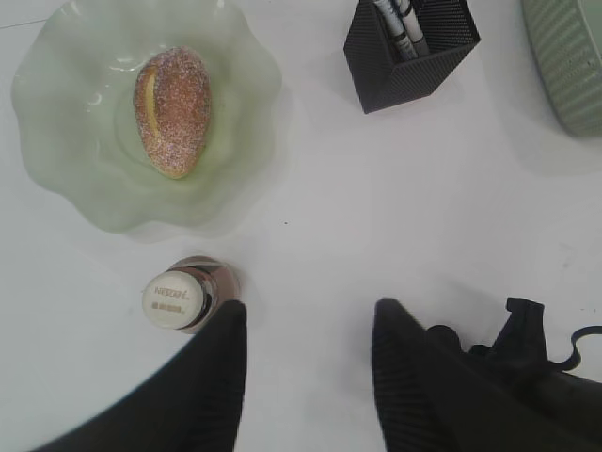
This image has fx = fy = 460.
The coffee sits toward which compass direction, west or east, if this photo was taken with the camera level and looking north?
Answer:
west
Which way, left or right, is the wrong direction to pan the camera to centre the coffee?
Answer:
right
